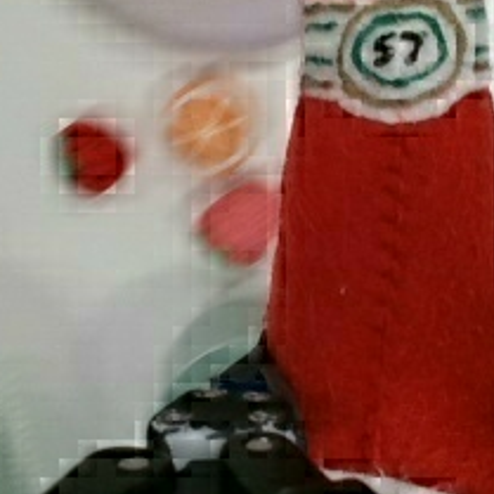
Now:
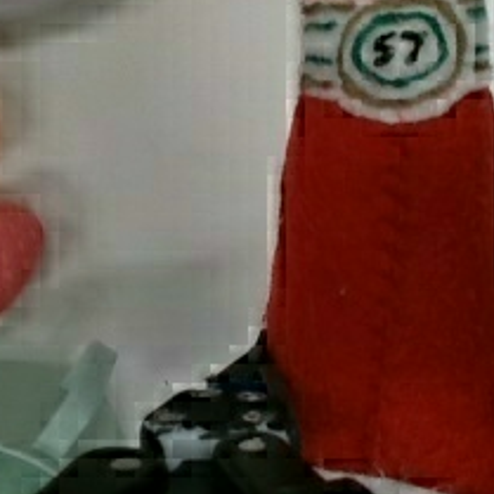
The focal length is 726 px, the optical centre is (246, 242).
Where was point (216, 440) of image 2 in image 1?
on the gripper
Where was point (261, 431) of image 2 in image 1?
on the gripper
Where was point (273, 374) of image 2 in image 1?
on the gripper
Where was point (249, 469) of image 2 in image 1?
on the gripper
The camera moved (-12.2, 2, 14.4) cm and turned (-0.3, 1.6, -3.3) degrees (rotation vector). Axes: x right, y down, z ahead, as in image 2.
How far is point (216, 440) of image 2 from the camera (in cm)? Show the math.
In image 1: it moves with the camera, so can't triangulate
Depth by eye: about 10.9 cm
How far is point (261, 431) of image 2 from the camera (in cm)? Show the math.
In image 1: it moves with the camera, so can't triangulate
Depth by eye: about 11.1 cm
